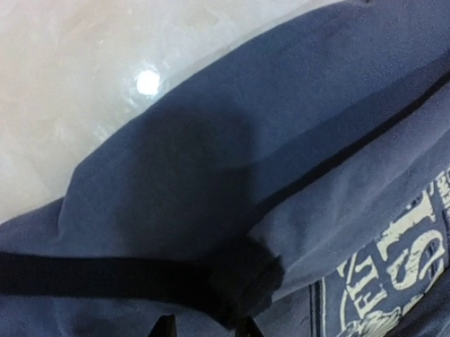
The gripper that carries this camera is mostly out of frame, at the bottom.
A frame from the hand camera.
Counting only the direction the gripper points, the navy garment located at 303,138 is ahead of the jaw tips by 0.05 m.
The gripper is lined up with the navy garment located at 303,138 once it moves 0.04 m to the right and 0.05 m up.
